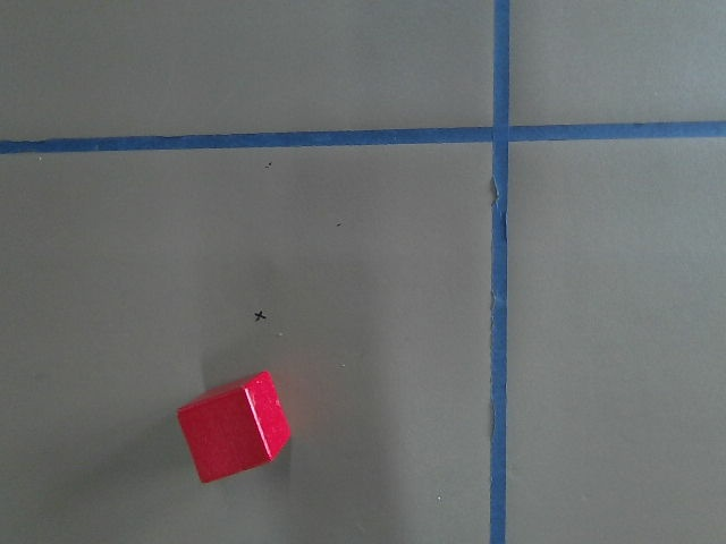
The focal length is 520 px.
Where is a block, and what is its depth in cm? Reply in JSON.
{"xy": [235, 427], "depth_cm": 32.4}
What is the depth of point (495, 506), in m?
0.36
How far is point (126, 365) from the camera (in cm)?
38.5
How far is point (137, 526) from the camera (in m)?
0.39
